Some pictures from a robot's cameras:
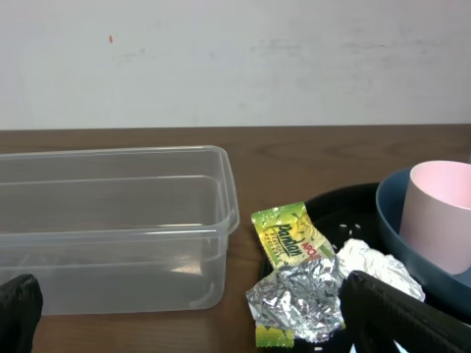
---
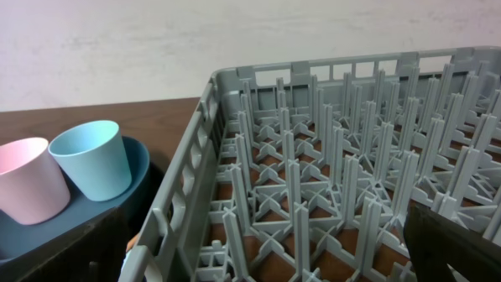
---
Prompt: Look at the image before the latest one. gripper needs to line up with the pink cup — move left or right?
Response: Right.

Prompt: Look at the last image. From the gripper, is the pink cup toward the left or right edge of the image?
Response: Left.

